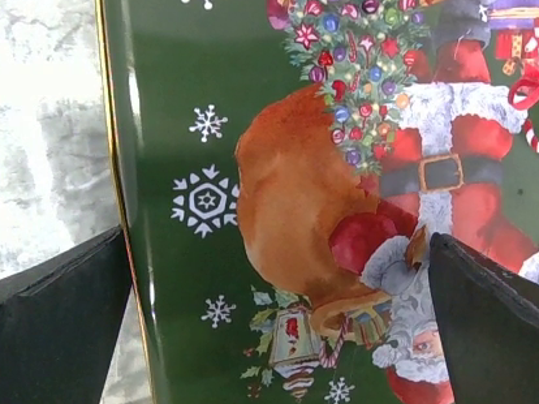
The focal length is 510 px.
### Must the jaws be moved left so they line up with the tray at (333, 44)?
No

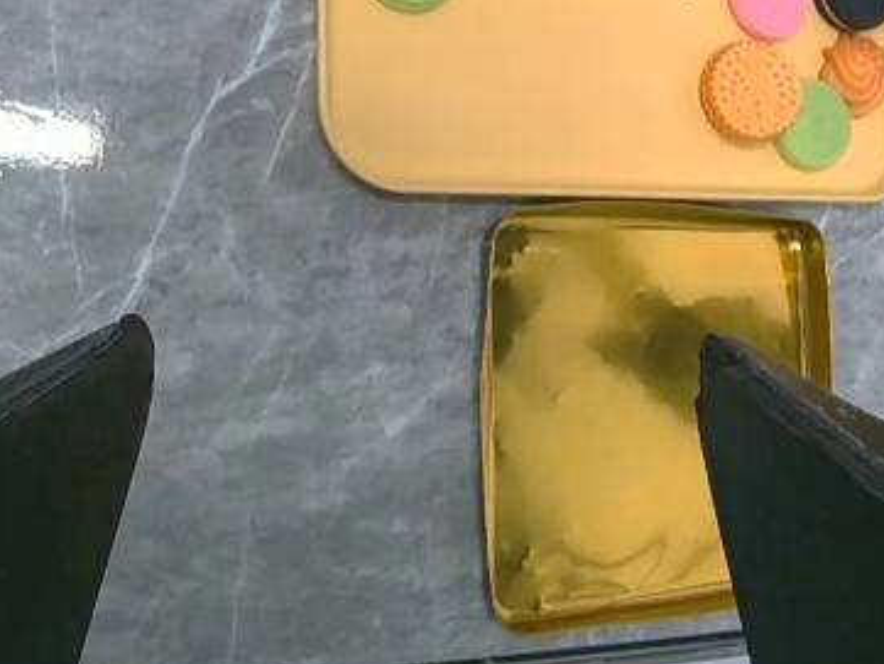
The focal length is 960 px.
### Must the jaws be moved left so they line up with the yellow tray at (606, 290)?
No

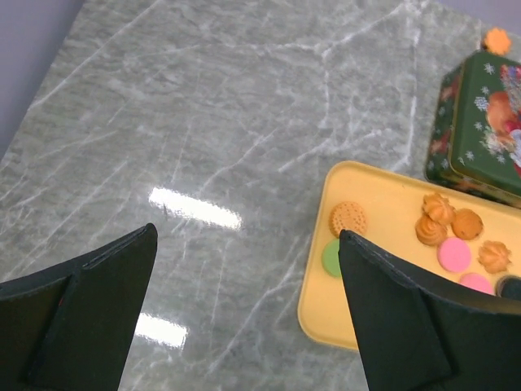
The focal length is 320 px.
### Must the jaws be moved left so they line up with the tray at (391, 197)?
No

